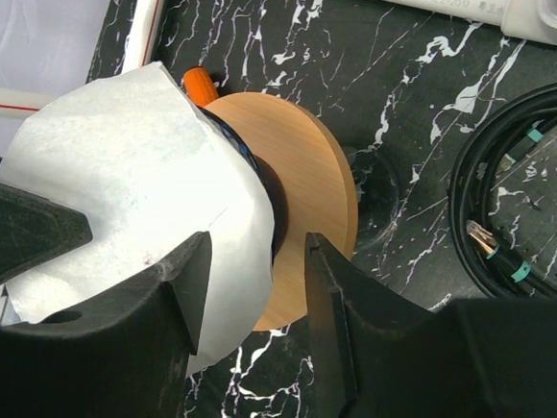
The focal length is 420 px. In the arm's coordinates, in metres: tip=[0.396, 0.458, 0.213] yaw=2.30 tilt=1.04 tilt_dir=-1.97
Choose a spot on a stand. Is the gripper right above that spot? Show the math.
Stand: pixel (305, 187)
Spot straight below the gripper: (254, 240)
Gap right in the image ≈ -0.006 m (measured parallel to the ground, though from here the point appears right of the landing spot)
Gap up in the image ≈ 0.020 m
Image right, in the arm's axes = (cos(yaw), sin(yaw)) = (cos(2.30), sin(2.30)) = (-0.666, 0.746)
Image up, in the arm's axes = (-sin(yaw), cos(yaw)) = (-0.746, -0.666)
Move = gap right × image right + gap up × image up = -0.006 × (-0.666, 0.746) + 0.020 × (-0.746, -0.666) = (-0.011, -0.018) m
New position = tip + move = (0.396, 0.458) + (-0.011, -0.018) = (0.385, 0.440) m
Distance to move = √((-0.011)² + (-0.018)²) = 0.021 m
Lined up (within 0.02 m)? 0.021 ≥ 0.02, so no
